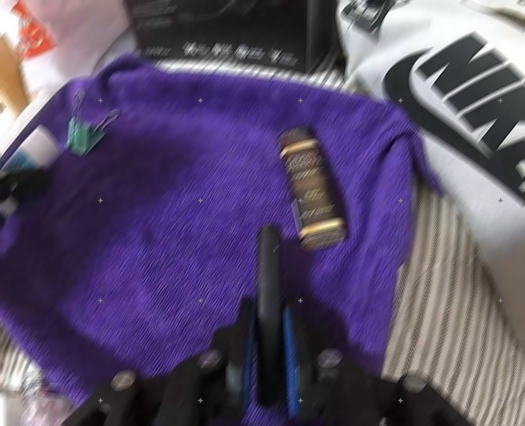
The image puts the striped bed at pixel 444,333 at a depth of 114 mm.
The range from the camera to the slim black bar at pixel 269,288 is 113 mm.
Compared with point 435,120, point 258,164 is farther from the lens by 49 mm.
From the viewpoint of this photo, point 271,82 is 170 mm away.
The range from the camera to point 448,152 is 122 mm.
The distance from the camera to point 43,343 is 117 mm.
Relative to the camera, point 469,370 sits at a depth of 99 mm.
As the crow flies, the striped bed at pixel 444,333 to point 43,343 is 235 mm.
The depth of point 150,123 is 209 mm.
